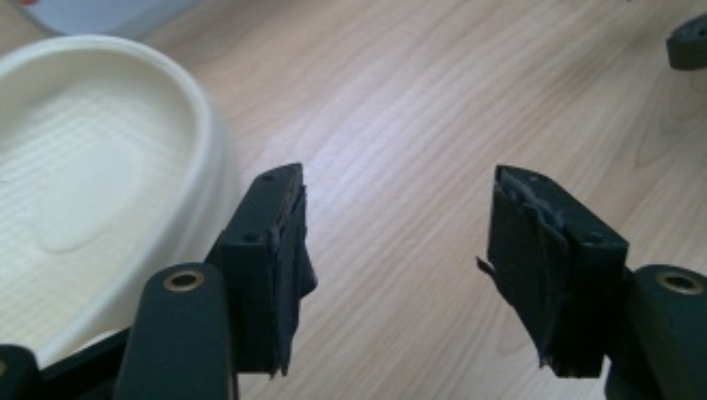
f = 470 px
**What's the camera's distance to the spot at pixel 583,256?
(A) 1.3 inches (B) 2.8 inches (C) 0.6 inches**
B

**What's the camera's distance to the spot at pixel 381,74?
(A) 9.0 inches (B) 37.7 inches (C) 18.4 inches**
A

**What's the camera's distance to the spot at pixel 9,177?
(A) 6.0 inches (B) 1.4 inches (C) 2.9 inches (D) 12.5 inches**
A

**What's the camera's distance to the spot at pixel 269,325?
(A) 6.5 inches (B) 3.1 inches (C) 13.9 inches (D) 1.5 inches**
B

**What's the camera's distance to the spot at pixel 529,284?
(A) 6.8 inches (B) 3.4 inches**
B

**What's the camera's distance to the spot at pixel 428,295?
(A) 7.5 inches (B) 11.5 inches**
A

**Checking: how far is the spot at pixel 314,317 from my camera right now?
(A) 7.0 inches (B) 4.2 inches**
A

